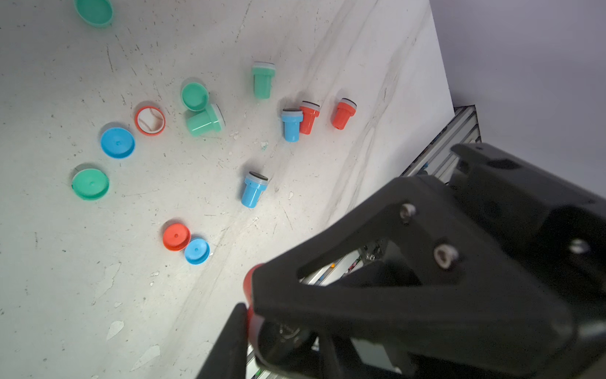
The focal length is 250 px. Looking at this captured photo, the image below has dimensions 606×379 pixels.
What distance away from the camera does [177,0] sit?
22.5cm

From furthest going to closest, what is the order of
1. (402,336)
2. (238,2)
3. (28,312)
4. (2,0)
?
(238,2) > (28,312) > (2,0) > (402,336)

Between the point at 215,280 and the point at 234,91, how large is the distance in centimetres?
20.4

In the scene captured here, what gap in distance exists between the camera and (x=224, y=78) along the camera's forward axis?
0.26 m

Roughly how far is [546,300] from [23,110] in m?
0.31

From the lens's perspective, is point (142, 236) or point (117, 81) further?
point (142, 236)

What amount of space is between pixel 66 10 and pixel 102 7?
0.086ft

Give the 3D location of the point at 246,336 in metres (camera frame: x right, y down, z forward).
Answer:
(-0.020, 0.047, 0.086)

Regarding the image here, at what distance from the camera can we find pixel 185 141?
0.25 m

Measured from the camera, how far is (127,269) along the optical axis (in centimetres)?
23.3

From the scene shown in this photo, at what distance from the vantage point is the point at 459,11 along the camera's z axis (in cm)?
47.5

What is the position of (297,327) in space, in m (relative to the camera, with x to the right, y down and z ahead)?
(-0.002, 0.044, 0.087)

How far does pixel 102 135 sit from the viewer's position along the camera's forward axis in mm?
206

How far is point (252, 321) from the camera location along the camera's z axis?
0.09 meters

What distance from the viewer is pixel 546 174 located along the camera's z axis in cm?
8.9

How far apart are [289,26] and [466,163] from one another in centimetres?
27.6

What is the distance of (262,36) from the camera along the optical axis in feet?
0.91

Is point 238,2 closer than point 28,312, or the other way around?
point 28,312

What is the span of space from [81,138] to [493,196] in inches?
11.16

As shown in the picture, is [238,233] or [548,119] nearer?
[238,233]

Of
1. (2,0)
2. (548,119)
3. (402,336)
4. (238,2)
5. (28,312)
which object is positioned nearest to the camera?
(402,336)

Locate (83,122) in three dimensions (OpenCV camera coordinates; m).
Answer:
(-0.191, -0.054, 0.198)

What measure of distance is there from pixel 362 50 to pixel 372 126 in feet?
0.35
